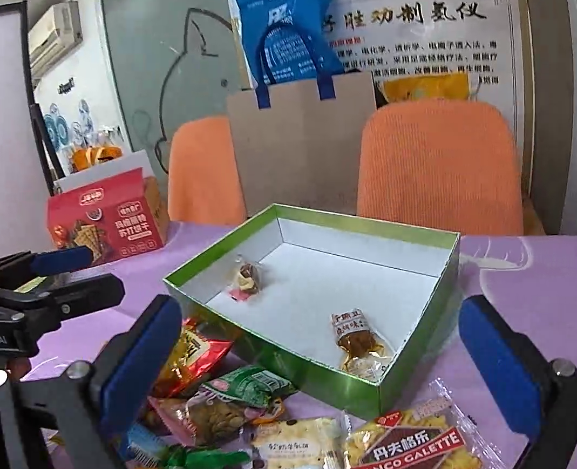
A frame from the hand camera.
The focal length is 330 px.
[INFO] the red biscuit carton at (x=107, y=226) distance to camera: 55.4 cm
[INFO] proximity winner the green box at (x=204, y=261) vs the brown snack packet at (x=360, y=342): the brown snack packet
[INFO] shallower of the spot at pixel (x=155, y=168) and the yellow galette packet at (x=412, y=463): the yellow galette packet at (x=412, y=463)
